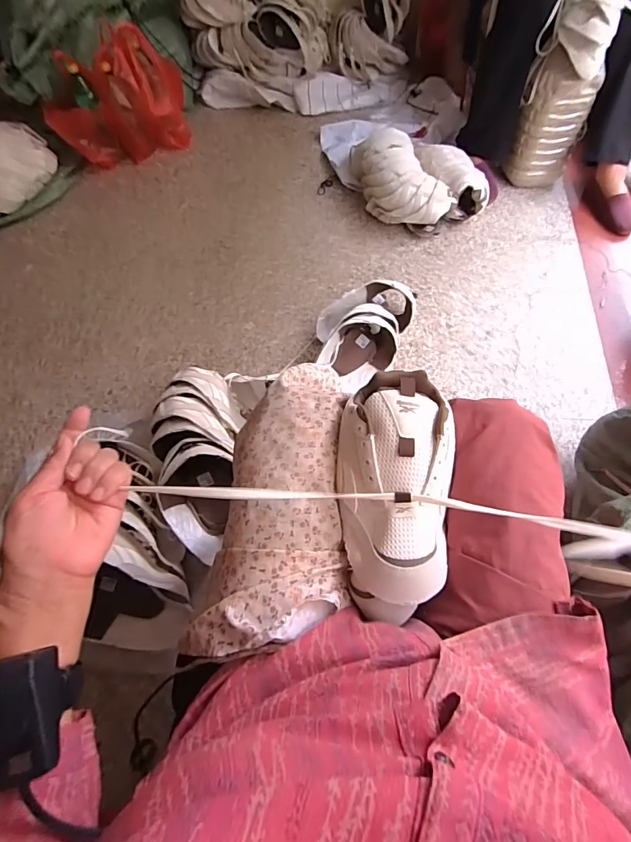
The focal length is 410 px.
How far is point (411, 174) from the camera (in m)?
1.09
